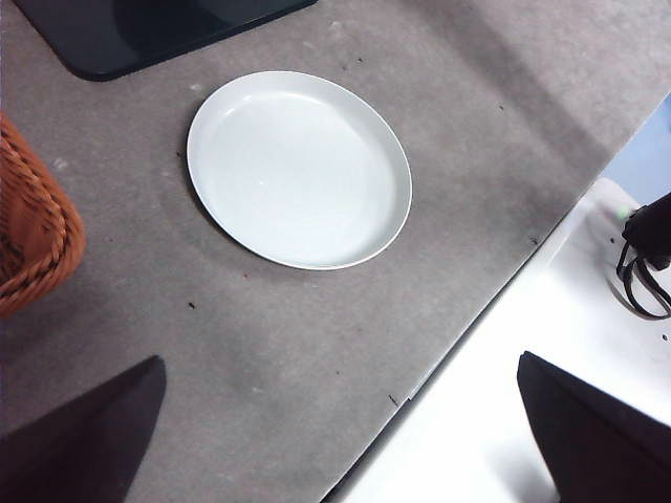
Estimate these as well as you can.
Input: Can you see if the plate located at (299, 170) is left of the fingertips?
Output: Yep.
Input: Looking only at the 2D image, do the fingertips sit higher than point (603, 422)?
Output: Yep.
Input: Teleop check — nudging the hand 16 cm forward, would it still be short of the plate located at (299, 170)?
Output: Yep.
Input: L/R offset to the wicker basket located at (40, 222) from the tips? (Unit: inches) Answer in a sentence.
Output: Lining my fingers up with the wicker basket located at (40, 222) takes a sideways move of 6.6 in to the left.
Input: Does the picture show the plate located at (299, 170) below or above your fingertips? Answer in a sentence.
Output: The plate located at (299, 170) appears above the fingertips in the picture.
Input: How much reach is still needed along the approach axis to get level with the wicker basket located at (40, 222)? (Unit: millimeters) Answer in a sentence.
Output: Ignoring sideways offset, the wicker basket located at (40, 222) is ahead of the fingertips along the approach axis by 148 mm.
